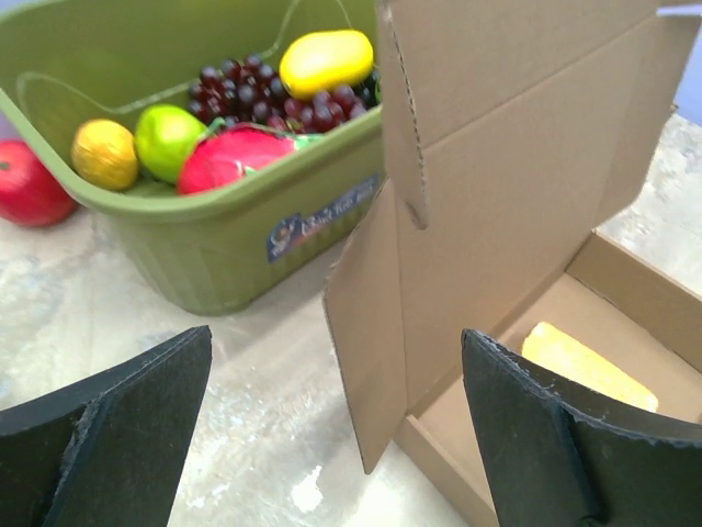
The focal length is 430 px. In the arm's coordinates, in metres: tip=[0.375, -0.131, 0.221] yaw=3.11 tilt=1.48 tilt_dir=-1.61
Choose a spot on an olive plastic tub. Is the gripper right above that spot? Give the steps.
Olive plastic tub: pixel (81, 60)
Going straight down, the gripper lands at: (328, 466)
Error right in the image: about -0.233 m
Error up in the image: about 0.309 m
Image right, in the arm's axes = (cos(yaw), sin(yaw)) = (cos(3.11), sin(3.11)) = (-1.000, 0.032)
Image up, in the arm's axes = (-sin(yaw), cos(yaw)) = (-0.032, -1.000)
Move = error right * image right + error up * image up = -0.233 * (-1.000, 0.032) + 0.309 * (-0.032, -1.000) = (0.223, -0.316) m
Target = tip + move = (0.375, -0.131) + (0.223, -0.316) = (0.598, -0.447) m
Length of the move = sqrt(0.223^2 + (-0.316)^2) = 0.387 m
Lined up (within 0.02 m)? 0.387 >= 0.02, so no
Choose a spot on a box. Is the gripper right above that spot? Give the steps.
Box: pixel (528, 109)
Going straight down, the gripper lands at: (328, 466)
Error right in the image: about 0.092 m
Error up in the image: about 0.118 m
Image right, in the arm's axes = (cos(yaw), sin(yaw)) = (cos(3.11), sin(3.11)) = (-1.000, 0.032)
Image up, in the arm's axes = (-sin(yaw), cos(yaw)) = (-0.032, -1.000)
Move = error right * image right + error up * image up = 0.092 * (-1.000, 0.032) + 0.118 * (-0.032, -1.000) = (-0.096, -0.115) m
Target = tip + move = (0.375, -0.131) + (-0.096, -0.115) = (0.279, -0.246) m
Length of the move = sqrt((-0.096)^2 + (-0.115)^2) = 0.150 m
Lined up (within 0.02 m)? 0.150 >= 0.02, so no
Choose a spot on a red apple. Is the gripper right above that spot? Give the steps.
Red apple: pixel (33, 198)
Going straight down, the gripper lands at: (328, 466)
Error right in the image: about -0.270 m
Error up in the image: about 0.208 m
Image right, in the arm's axes = (cos(yaw), sin(yaw)) = (cos(3.11), sin(3.11)) = (-1.000, 0.032)
Image up, in the arm's axes = (-sin(yaw), cos(yaw)) = (-0.032, -1.000)
Move = error right * image right + error up * image up = -0.270 * (-1.000, 0.032) + 0.208 * (-0.032, -1.000) = (0.263, -0.217) m
Target = tip + move = (0.375, -0.131) + (0.263, -0.217) = (0.638, -0.348) m
Length of the move = sqrt(0.263^2 + (-0.217)^2) = 0.341 m
Lined up (within 0.02 m)? 0.341 >= 0.02, so no
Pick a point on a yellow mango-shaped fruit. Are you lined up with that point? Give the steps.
Yellow mango-shaped fruit: pixel (325, 59)
Going straight down, the gripper lands at: (328, 466)
Error right in the image: about -0.015 m
Error up in the image: about 0.352 m
Image right, in the arm's axes = (cos(yaw), sin(yaw)) = (cos(3.11), sin(3.11)) = (-1.000, 0.032)
Image up, in the arm's axes = (-sin(yaw), cos(yaw)) = (-0.032, -1.000)
Move = error right * image right + error up * image up = -0.015 * (-1.000, 0.032) + 0.352 * (-0.032, -1.000) = (0.004, -0.352) m
Target = tip + move = (0.375, -0.131) + (0.004, -0.352) = (0.379, -0.483) m
Length of the move = sqrt(0.004^2 + (-0.352)^2) = 0.352 m
Lined up (within 0.02 m)? 0.352 >= 0.02, so no
